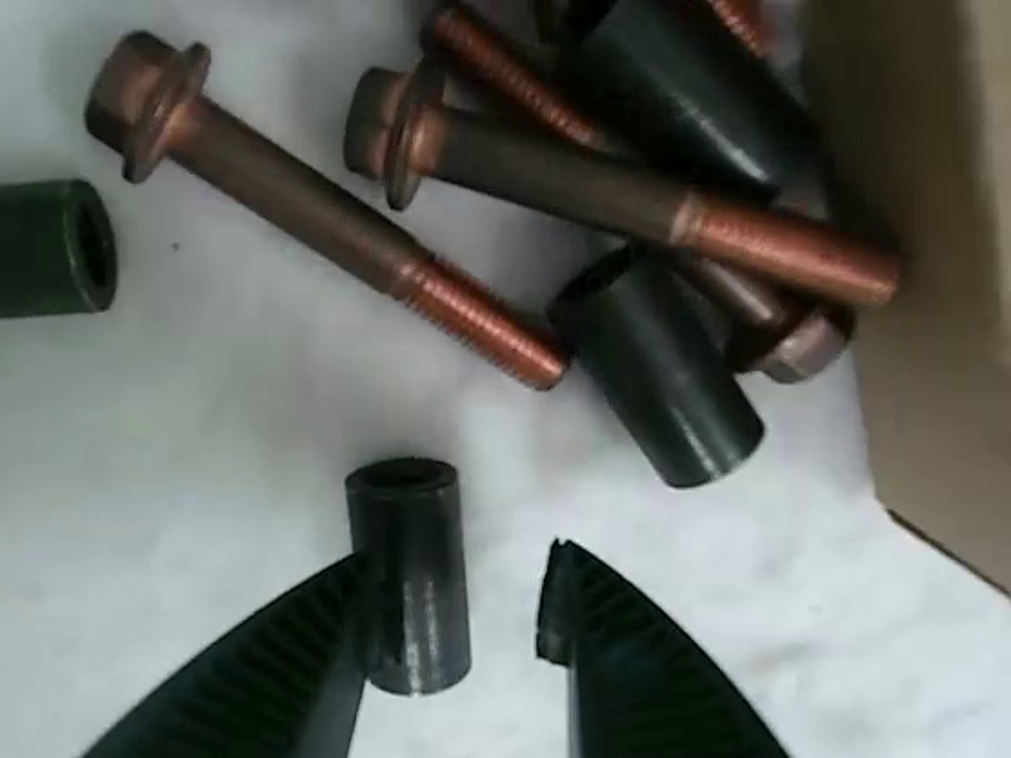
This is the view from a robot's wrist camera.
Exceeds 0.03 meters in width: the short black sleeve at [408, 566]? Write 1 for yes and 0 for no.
0
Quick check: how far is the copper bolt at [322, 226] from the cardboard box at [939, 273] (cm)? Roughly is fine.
Looks like 9 centimeters.
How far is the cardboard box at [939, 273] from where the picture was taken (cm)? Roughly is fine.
The cardboard box at [939, 273] sits about 12 centimeters away.
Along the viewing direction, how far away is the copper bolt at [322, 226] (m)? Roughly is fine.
Its depth is about 0.12 meters.
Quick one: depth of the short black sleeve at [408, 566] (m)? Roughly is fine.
Depth: 0.14 meters.
